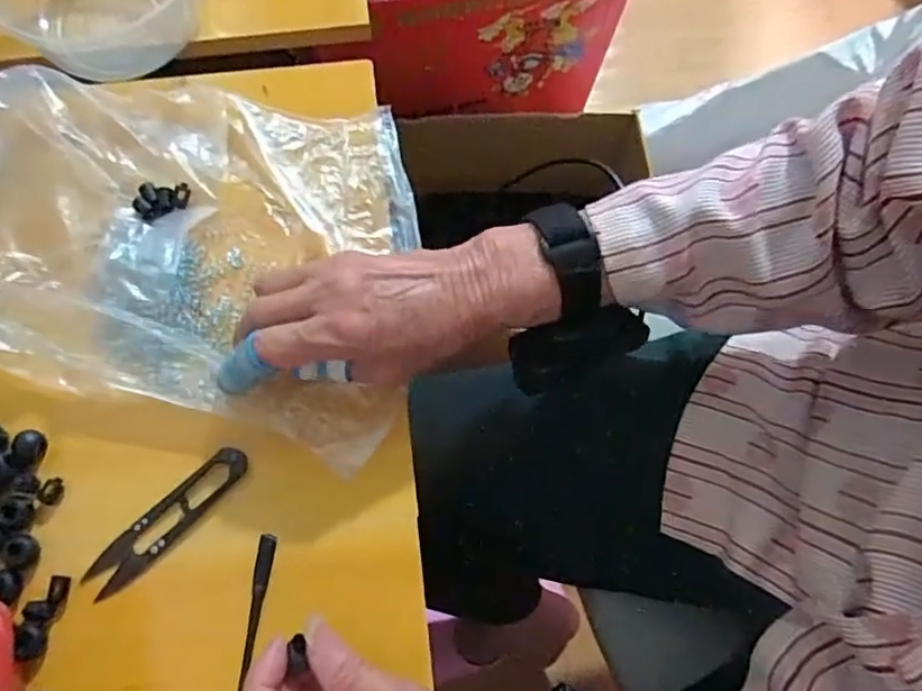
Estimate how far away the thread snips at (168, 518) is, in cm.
34.1
